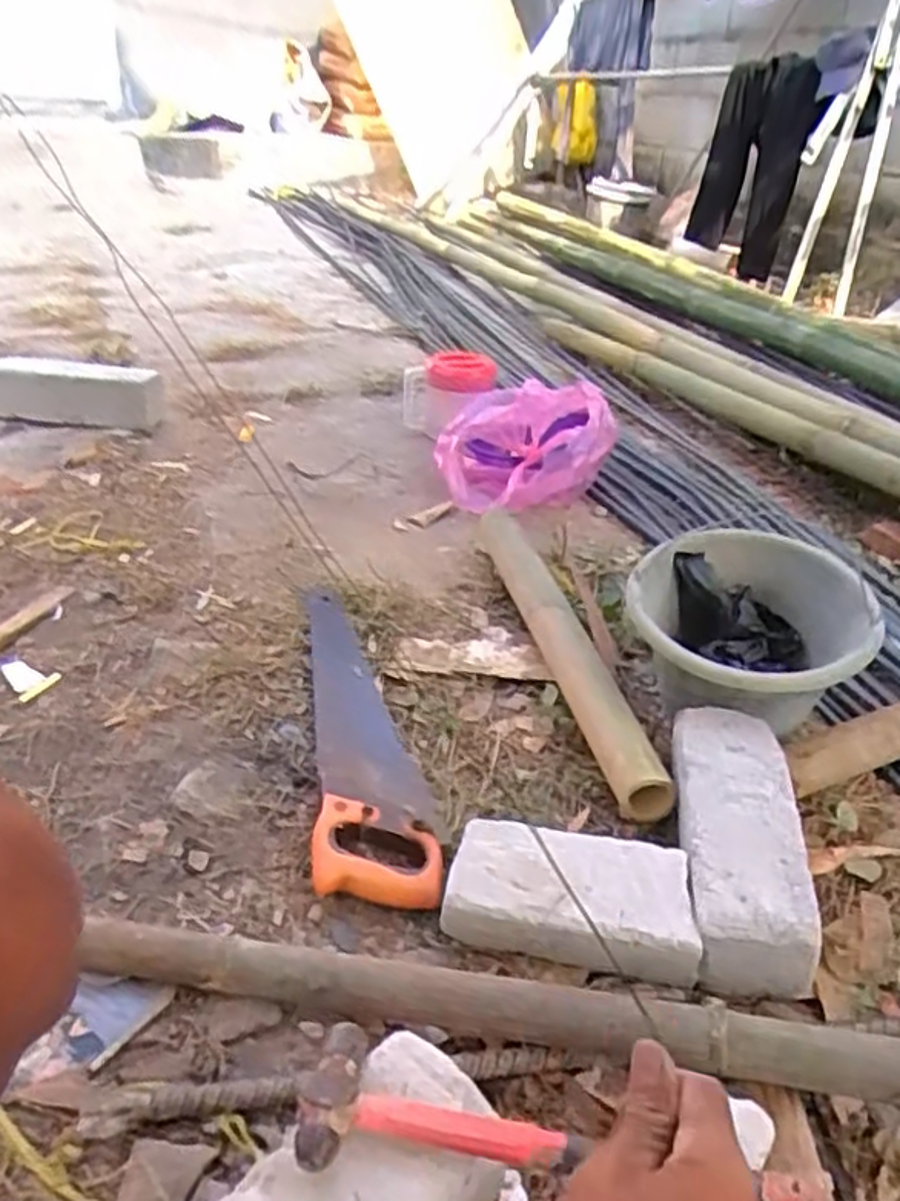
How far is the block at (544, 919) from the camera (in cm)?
78.6
